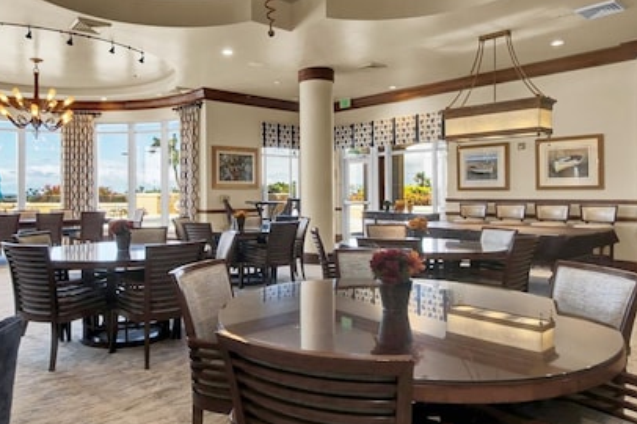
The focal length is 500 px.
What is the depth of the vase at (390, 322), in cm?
191.0
